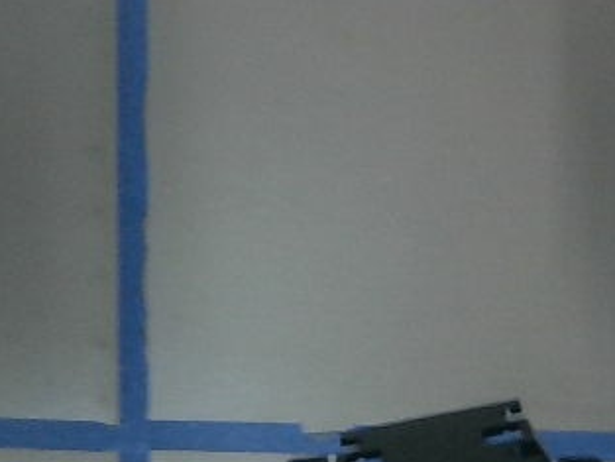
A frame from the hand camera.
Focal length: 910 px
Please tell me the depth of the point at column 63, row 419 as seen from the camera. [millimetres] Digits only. 305
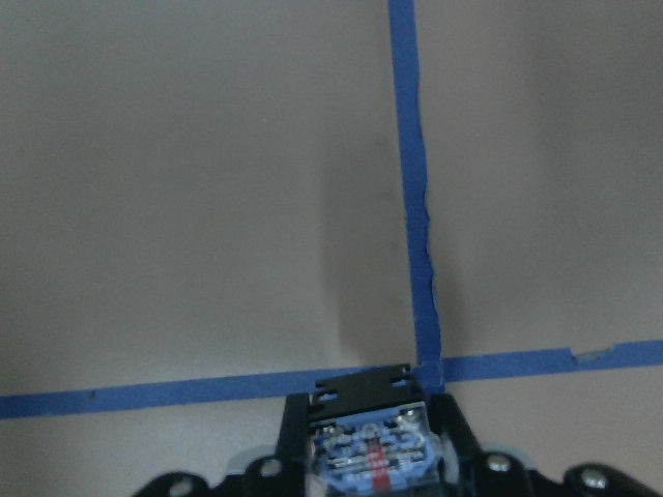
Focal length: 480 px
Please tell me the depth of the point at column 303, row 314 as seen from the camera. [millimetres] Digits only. 188
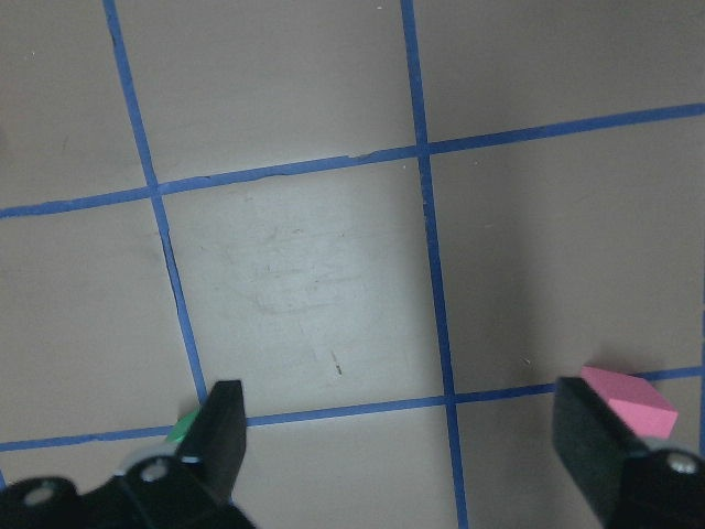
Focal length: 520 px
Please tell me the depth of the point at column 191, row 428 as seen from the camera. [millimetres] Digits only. 117
